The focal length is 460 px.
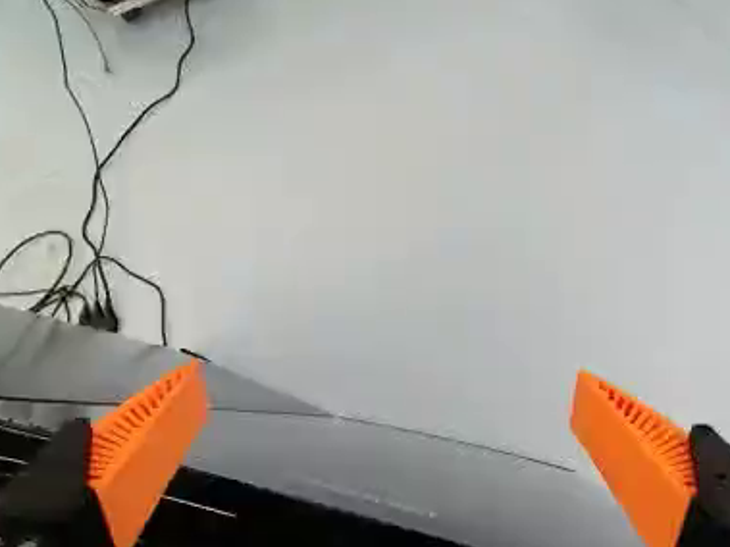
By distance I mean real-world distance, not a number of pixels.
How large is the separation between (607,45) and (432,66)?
1.389 ft

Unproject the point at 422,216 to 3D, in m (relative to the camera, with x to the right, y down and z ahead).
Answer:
(0.135, -0.129, 1.054)

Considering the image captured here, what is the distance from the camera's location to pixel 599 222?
95.3cm

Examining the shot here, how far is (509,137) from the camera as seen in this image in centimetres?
106.6

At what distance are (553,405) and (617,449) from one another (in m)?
0.801

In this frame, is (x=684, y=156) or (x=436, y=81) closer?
(x=684, y=156)

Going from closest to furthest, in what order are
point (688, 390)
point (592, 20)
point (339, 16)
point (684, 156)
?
point (688, 390), point (684, 156), point (592, 20), point (339, 16)

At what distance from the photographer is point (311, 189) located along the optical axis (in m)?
1.149

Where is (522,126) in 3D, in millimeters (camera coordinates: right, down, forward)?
(374, -346, 1067)

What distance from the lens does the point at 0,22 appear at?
5.448 feet

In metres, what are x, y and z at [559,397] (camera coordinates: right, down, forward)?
(0.378, 0.242, 0.866)

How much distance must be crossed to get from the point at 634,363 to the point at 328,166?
2.655 ft

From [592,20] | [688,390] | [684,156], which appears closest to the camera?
[688,390]

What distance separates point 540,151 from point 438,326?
470 millimetres

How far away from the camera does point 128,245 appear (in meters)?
1.228

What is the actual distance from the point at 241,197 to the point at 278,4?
0.621 m

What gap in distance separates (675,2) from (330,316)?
1.122 meters

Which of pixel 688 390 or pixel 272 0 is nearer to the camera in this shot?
pixel 688 390

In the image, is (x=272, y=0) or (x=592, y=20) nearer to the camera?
(x=592, y=20)

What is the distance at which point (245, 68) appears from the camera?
52.07 inches

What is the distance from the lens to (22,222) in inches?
52.80

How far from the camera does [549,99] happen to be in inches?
42.13

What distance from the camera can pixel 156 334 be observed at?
3.715ft
